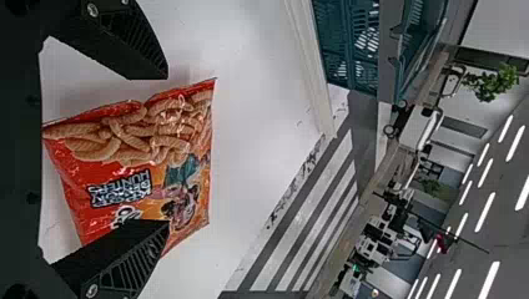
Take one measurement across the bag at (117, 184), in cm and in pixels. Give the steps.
Actual size ≈ 15.0 cm
Edges: (65, 197), (210, 161)
Apparent size = sqrt((210 - 65)^2 + (197 - 161)^2) = 149 px
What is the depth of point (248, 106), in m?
0.420
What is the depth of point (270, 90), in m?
0.448
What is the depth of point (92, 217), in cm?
23.9
